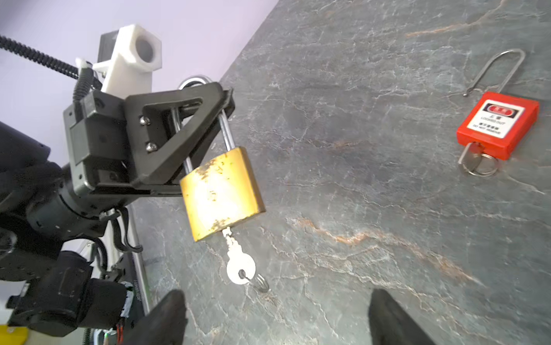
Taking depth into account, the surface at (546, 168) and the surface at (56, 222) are 39.7 centimetres apart.
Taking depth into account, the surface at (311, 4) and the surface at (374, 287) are 52.0 centimetres apart.
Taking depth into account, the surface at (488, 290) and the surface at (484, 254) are 2.4 centimetres apart.
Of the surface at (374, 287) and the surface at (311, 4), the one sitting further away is the surface at (311, 4).
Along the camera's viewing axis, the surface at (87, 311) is 35.7 centimetres out.
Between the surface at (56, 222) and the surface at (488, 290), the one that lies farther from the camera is the surface at (56, 222).
